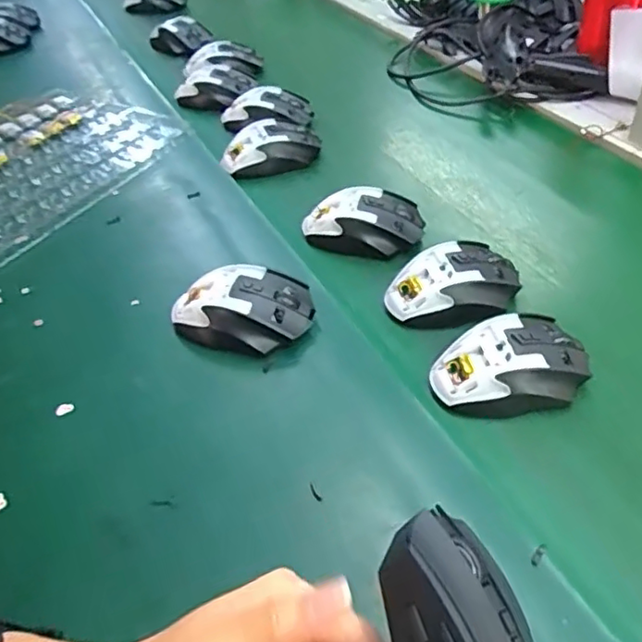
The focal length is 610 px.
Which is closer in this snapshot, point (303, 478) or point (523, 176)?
point (303, 478)

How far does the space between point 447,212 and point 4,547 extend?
46.8cm

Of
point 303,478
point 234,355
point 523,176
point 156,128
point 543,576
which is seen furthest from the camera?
point 156,128

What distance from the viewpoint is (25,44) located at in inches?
40.21

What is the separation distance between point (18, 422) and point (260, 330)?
0.184 m

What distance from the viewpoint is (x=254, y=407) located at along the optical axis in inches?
17.87

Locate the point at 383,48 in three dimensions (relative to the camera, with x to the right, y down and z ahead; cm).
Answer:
(11.9, -51.9, 110.9)

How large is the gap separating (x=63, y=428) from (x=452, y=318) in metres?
0.308

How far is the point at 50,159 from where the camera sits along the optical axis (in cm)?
73.4

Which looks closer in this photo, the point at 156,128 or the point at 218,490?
the point at 218,490

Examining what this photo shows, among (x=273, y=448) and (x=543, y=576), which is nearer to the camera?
(x=543, y=576)

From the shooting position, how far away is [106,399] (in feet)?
1.540

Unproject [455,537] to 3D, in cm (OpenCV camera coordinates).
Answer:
(5.6, 8.8, 25.5)

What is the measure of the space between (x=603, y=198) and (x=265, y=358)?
51.7 centimetres

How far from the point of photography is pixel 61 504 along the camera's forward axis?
0.415m

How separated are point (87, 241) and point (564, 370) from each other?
46.4 centimetres

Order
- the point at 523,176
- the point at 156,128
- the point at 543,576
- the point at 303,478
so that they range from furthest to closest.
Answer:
1. the point at 156,128
2. the point at 523,176
3. the point at 303,478
4. the point at 543,576

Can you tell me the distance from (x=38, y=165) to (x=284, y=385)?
467mm

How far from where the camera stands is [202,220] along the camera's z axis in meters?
0.630

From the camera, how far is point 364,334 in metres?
0.522

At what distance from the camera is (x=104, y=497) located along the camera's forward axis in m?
0.416

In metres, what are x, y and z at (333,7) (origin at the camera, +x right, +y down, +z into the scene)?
(0.025, -0.637, 1.183)

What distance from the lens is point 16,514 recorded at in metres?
0.414
